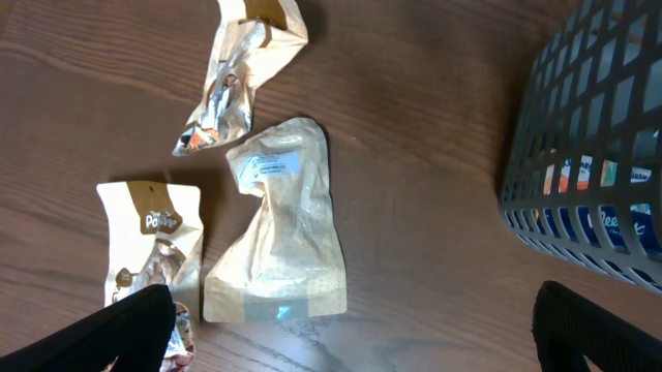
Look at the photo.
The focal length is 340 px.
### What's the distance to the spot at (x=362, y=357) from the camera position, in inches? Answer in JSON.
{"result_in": 14.8}

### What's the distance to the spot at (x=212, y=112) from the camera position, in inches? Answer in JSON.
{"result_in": 13.9}

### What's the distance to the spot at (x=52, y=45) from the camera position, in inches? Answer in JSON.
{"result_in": 17.2}

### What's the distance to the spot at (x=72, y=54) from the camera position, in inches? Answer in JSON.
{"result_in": 17.1}

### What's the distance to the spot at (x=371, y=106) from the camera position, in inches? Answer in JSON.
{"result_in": 15.9}

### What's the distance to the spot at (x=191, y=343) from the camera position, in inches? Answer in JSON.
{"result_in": 13.6}

